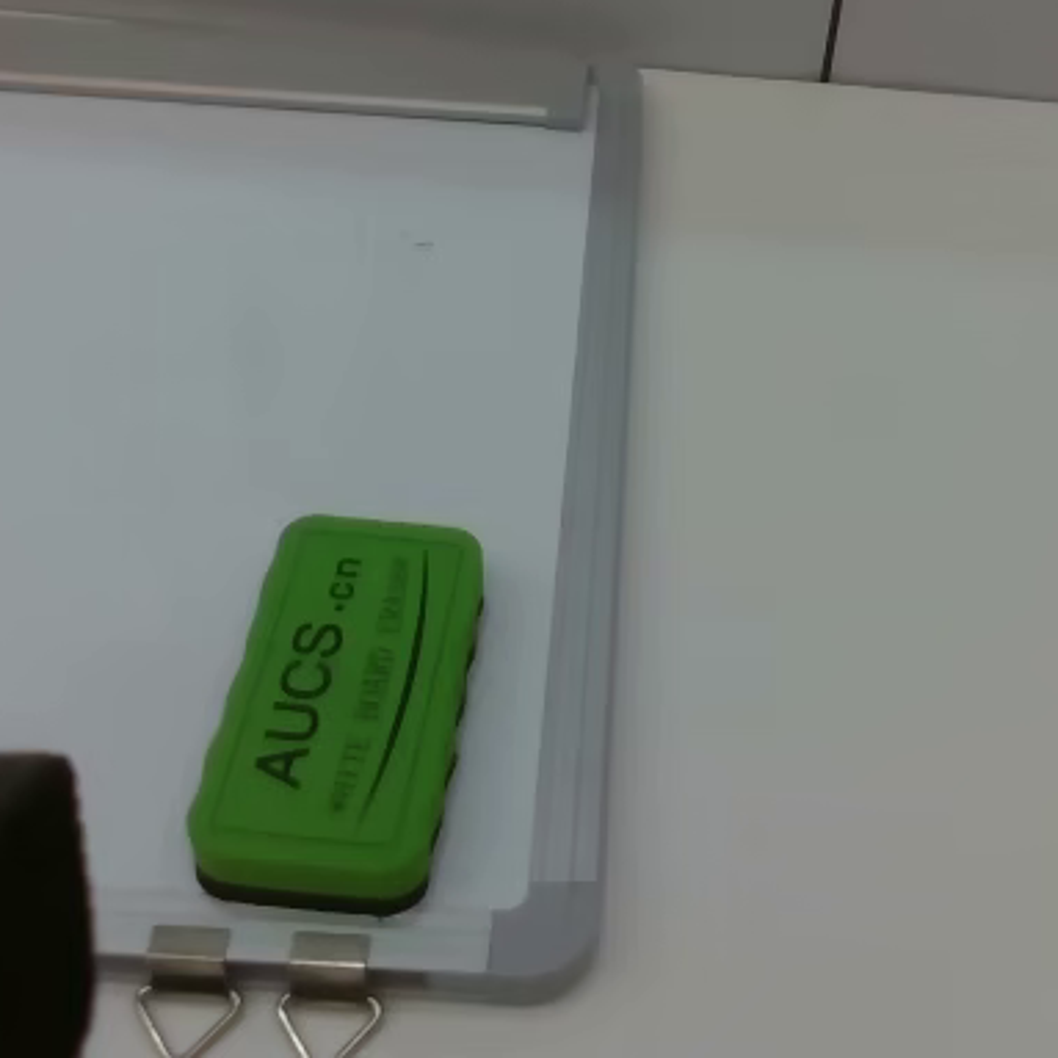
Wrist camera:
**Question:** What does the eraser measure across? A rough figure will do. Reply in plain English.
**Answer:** Probably around 6 centimeters.

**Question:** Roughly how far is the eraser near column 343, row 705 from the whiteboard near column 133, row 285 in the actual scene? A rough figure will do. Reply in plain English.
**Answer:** approx 19 centimeters

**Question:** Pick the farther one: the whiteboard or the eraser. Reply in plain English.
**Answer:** My answer is the whiteboard.

